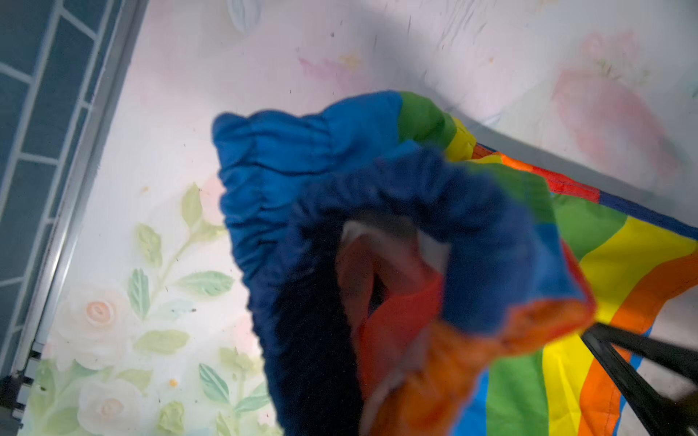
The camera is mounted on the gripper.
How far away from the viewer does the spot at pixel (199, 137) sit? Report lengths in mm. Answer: 230
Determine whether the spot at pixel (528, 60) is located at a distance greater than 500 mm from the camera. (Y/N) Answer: N.
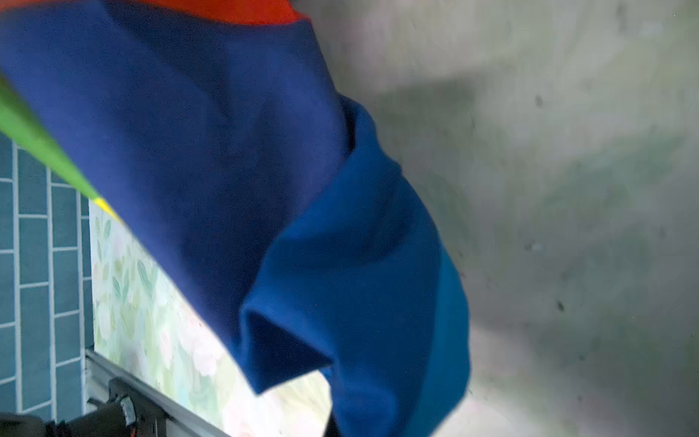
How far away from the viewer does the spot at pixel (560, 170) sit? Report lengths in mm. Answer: 96
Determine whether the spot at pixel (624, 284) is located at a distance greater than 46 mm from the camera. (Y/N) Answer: Y.
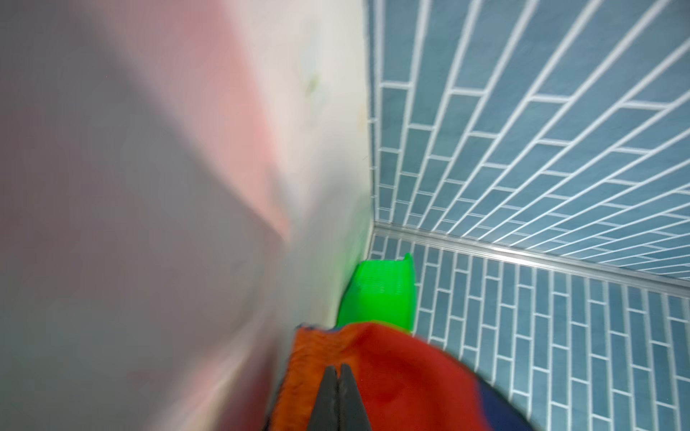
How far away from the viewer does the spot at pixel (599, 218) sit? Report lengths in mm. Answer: 435
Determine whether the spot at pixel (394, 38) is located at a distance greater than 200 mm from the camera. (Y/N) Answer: Y.
